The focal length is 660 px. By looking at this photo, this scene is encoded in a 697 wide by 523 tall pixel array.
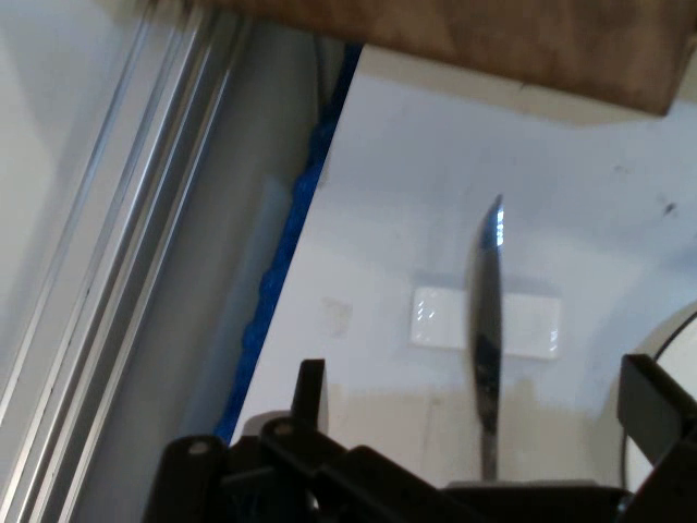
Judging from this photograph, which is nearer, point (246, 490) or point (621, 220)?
point (246, 490)

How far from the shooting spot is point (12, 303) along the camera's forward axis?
469 millimetres

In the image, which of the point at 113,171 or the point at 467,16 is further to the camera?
the point at 113,171

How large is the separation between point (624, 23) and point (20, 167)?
1.274ft

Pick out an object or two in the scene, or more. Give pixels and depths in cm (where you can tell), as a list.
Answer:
- silver knife (487, 326): 33.0 cm
- metal wall rail (120, 229): 45.4 cm
- white table (436, 142): 37.4 cm
- plate (683, 365)
- brown wooden box (522, 45): 32.0 cm

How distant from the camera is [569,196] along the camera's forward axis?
0.343 metres

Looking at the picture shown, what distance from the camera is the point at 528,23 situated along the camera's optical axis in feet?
0.985

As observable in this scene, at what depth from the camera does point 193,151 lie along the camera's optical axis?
49.2cm

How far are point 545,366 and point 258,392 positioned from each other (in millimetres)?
162

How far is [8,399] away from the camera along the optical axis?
45.5 cm

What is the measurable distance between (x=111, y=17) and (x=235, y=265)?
23.9 cm

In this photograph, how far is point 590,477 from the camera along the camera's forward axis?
31.5cm

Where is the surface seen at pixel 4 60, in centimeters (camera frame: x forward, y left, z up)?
(43.4, 22.5, 13.1)

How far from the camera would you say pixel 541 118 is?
0.355 m

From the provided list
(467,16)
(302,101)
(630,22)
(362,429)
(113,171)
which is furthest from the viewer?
(302,101)

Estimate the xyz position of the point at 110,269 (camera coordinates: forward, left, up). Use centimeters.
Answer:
(45.1, 16.3, -0.6)

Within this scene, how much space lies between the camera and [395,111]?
38.7 centimetres

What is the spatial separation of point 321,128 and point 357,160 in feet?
0.816
